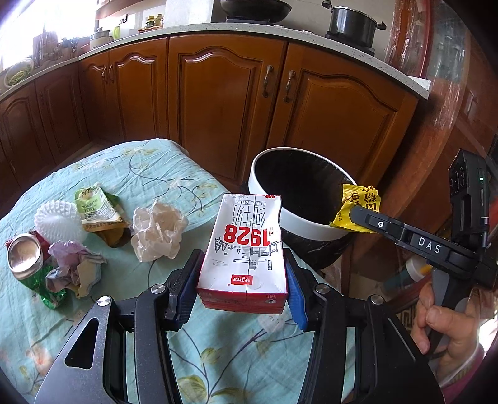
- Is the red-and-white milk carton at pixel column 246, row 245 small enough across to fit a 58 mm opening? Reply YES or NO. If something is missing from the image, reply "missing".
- YES
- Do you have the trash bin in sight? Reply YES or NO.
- YES
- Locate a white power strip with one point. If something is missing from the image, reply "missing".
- missing
